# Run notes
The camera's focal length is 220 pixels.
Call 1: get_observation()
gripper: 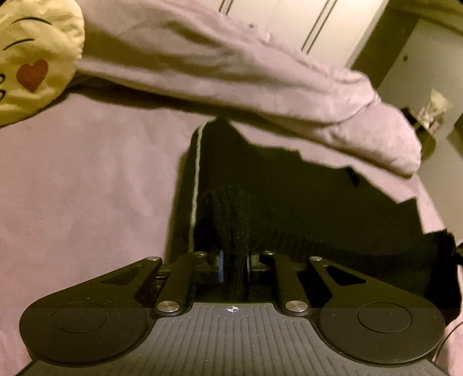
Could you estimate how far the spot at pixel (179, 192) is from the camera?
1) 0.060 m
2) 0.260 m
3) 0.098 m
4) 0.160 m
2
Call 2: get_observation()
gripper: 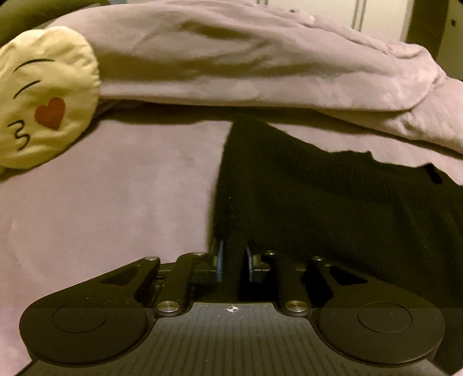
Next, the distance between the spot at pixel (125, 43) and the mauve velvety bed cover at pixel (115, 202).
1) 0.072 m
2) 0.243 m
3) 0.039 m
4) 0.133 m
2
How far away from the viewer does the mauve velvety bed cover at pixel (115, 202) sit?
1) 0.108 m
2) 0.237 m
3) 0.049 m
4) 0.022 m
2
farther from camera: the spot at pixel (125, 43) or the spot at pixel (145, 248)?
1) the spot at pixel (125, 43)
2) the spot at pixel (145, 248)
1
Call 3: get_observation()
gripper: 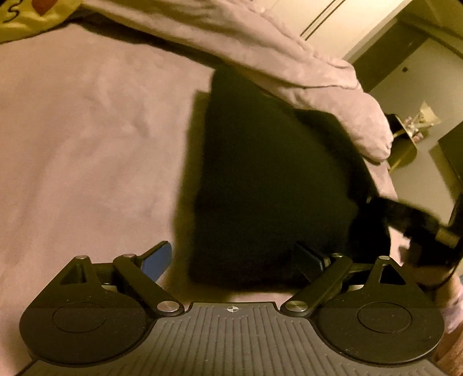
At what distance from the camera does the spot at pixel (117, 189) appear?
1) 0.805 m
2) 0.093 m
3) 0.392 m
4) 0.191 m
4
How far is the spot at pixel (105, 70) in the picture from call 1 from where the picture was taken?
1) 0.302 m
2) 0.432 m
1
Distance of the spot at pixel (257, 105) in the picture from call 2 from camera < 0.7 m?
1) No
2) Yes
2
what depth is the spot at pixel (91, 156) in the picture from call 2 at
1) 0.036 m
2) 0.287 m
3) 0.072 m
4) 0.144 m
2
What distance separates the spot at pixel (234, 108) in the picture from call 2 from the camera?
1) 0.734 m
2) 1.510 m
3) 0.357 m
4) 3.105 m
3
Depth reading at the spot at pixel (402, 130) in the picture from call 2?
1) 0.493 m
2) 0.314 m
2
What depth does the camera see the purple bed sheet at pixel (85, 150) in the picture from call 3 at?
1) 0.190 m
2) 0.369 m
1
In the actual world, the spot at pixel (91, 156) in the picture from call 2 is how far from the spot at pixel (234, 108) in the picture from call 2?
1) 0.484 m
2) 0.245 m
2
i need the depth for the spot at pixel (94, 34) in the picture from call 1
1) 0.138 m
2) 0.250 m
2
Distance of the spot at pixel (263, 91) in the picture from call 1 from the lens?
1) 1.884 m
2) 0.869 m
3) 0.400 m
3
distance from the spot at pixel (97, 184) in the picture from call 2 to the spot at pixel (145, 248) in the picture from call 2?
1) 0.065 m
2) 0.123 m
2
